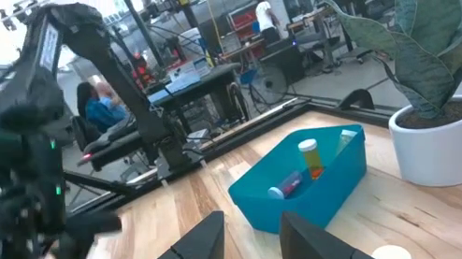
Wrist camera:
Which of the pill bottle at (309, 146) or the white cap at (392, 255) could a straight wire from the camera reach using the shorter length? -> The white cap
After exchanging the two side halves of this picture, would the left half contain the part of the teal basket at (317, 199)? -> Yes
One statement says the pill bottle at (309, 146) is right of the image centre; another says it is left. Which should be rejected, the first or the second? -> The second
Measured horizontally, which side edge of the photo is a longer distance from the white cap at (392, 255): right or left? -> Left
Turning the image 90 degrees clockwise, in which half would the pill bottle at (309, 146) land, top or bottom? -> Bottom
